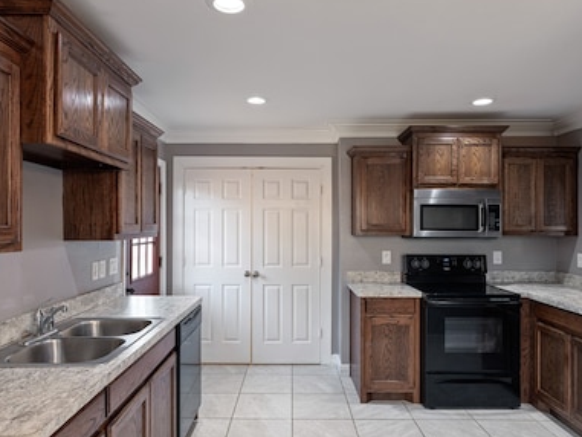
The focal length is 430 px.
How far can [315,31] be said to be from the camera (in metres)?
2.19

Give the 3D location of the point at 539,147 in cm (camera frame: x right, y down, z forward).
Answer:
(222, -63, 385)

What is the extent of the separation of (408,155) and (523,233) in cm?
124

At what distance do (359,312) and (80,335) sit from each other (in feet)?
6.81

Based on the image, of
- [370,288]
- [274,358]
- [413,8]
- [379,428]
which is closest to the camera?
[413,8]

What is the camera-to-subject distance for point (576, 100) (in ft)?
11.0

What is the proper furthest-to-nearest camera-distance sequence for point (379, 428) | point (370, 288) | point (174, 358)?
1. point (370, 288)
2. point (379, 428)
3. point (174, 358)

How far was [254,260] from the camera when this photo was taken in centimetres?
445

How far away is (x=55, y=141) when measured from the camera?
177 centimetres

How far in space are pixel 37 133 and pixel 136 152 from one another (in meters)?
1.26

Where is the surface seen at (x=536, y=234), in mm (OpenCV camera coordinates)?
(2209, 149, 3856)

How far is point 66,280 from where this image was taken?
2.56m

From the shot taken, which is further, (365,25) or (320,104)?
(320,104)

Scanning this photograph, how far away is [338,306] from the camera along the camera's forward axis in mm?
4332

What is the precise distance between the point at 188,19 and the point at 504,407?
3498 millimetres

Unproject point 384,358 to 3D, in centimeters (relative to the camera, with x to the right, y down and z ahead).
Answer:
(76, 114, 346)

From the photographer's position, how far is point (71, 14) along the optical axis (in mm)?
1841

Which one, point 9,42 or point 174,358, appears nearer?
point 9,42

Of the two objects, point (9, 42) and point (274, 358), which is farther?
point (274, 358)

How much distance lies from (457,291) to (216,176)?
8.42 ft

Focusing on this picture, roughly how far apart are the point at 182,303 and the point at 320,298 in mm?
1926

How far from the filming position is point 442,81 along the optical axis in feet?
9.62

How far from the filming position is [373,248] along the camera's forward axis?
13.4 feet
